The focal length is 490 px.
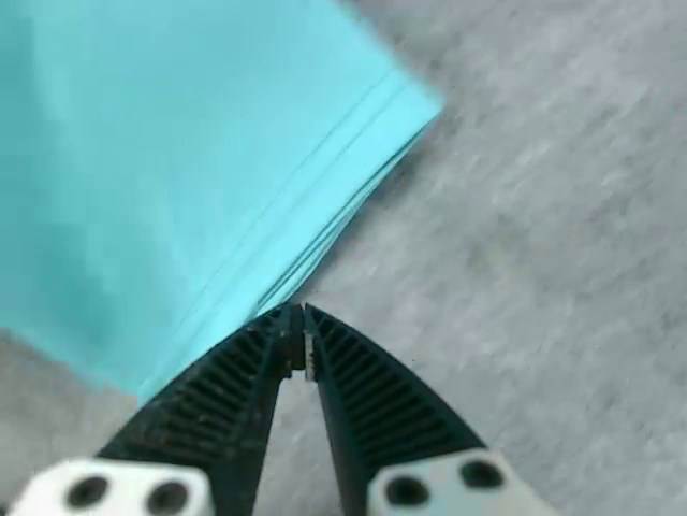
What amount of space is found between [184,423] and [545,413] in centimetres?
18.8

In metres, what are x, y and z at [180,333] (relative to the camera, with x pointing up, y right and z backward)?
(-0.034, -0.065, -0.202)

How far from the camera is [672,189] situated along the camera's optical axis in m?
0.189

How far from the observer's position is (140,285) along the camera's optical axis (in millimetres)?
196

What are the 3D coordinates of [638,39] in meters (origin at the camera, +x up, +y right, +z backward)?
(0.074, 0.105, -0.170)

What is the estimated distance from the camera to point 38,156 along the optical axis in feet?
0.588

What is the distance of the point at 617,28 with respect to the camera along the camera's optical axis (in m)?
0.168

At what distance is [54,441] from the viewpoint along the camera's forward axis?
0.219 m

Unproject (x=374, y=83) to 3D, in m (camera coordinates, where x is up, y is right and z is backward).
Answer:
(0.059, 0.013, -0.171)

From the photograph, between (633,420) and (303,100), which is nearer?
(303,100)

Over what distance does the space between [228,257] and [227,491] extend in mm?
122

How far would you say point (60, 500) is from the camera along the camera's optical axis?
7.0 centimetres

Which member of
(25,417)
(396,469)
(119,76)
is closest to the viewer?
(396,469)

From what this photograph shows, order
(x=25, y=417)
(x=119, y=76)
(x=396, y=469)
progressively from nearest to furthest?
(x=396, y=469) → (x=119, y=76) → (x=25, y=417)

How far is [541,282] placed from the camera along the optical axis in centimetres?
20.1

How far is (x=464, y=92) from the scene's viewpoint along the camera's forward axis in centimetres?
17.4

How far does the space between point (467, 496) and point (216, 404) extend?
47 mm

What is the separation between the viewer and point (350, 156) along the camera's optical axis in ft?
0.581

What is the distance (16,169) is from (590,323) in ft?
0.774

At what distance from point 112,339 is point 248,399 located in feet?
0.433

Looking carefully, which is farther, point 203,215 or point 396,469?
point 203,215

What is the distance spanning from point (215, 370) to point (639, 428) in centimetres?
21.8

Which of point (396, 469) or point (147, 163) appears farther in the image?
point (147, 163)
